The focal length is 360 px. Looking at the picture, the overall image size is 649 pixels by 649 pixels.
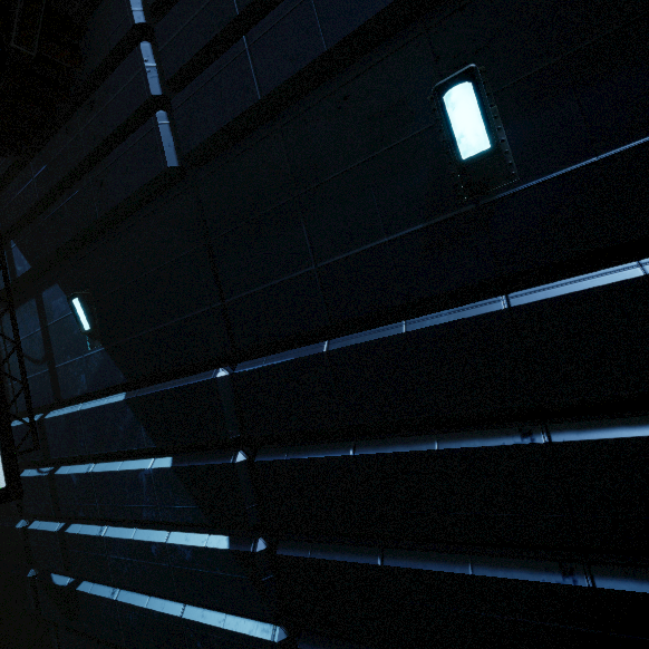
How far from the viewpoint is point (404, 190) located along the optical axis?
301 centimetres

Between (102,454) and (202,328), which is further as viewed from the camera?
(102,454)

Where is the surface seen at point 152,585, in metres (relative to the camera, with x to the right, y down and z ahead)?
(-2.31, 3.48, 4.82)

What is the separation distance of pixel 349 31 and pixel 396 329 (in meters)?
2.50

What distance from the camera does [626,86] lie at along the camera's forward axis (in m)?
2.29

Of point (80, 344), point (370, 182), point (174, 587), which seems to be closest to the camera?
point (370, 182)

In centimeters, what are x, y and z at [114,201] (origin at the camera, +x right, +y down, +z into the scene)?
(-279, -164, 460)

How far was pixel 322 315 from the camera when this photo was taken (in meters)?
3.48

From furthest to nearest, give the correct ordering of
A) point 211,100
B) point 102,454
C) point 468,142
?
point 102,454
point 211,100
point 468,142

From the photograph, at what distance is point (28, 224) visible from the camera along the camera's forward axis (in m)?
6.04

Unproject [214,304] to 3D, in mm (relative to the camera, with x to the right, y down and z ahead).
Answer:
(-1298, -238, 4166)

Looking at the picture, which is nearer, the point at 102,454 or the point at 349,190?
the point at 349,190

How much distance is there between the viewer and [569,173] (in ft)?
8.09

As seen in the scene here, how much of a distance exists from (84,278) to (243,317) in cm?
329

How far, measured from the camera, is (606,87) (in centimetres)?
233

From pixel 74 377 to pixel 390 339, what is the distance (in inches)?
219

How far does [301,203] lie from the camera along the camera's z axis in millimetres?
3492

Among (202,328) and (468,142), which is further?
(202,328)

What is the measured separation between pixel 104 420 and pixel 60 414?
1.26 meters

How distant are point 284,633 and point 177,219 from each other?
15.8 ft

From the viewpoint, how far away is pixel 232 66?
11.5ft

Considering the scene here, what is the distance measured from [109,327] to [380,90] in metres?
4.76

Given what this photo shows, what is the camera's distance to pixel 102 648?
19.7 feet
